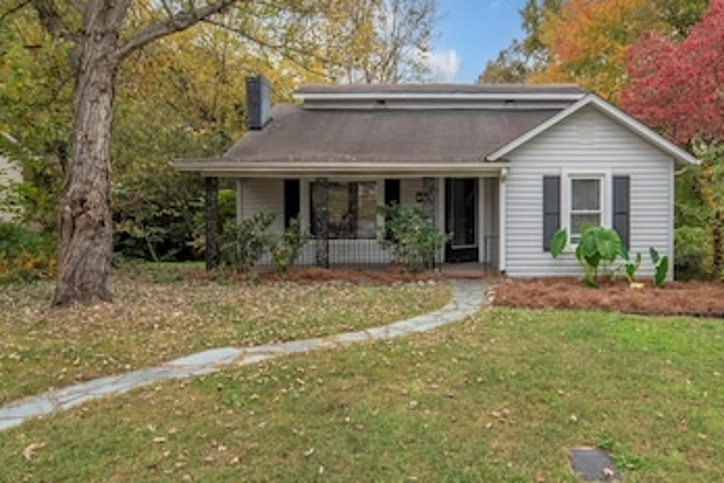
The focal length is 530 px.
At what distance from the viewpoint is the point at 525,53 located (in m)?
28.6

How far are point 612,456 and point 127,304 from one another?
7070 mm

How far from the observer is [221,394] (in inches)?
190

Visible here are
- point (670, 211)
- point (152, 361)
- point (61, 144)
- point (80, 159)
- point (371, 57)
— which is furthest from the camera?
point (371, 57)

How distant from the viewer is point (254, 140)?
42.4 ft

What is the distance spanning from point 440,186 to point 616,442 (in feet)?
30.4

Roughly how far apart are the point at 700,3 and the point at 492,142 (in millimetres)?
11868

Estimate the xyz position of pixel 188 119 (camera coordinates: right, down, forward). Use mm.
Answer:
(-5272, -3955, 18091)

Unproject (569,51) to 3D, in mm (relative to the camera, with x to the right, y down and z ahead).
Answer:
(8552, -7781, 20097)

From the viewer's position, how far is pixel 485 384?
4715mm

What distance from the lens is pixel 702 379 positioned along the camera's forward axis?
4549 mm

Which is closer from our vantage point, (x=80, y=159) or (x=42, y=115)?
(x=80, y=159)

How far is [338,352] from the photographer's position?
19.3 ft

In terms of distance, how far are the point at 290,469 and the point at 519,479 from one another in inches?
54.8

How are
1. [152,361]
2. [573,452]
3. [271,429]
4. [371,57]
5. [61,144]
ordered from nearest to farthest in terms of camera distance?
[573,452]
[271,429]
[152,361]
[61,144]
[371,57]

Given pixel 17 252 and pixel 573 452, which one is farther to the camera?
pixel 17 252

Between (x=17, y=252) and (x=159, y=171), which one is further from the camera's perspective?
(x=159, y=171)

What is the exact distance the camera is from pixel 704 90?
36.2 feet

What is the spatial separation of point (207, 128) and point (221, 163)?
688 centimetres

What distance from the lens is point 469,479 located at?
318cm

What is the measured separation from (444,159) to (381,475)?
8479 millimetres

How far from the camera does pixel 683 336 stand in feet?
19.9

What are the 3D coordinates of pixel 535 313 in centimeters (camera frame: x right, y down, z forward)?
(265, 106, 763)
